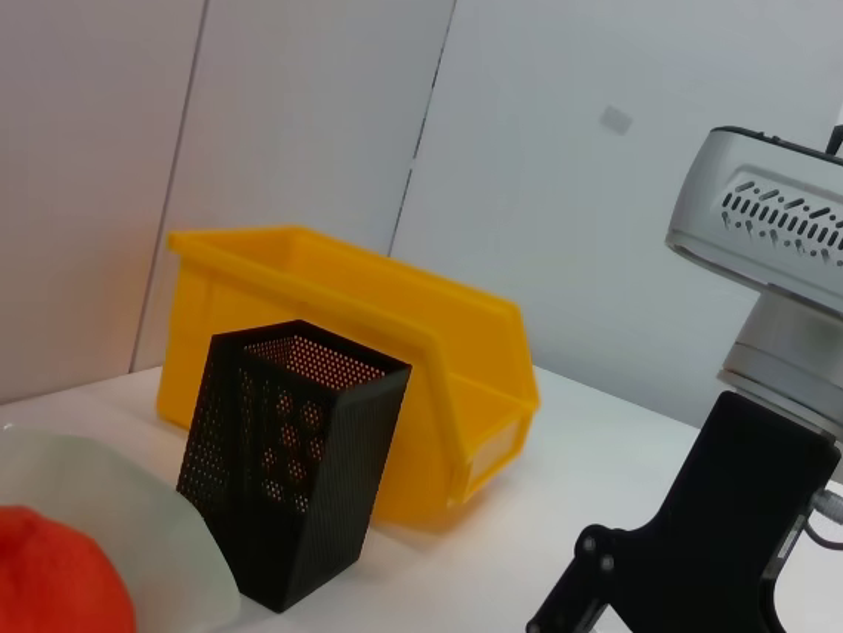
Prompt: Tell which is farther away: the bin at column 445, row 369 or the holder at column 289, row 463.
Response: The bin is the more distant one.

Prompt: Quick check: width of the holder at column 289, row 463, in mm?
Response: My estimate is 97 mm.

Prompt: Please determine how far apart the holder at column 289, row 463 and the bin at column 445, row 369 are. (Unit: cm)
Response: About 12 cm, straight-line.

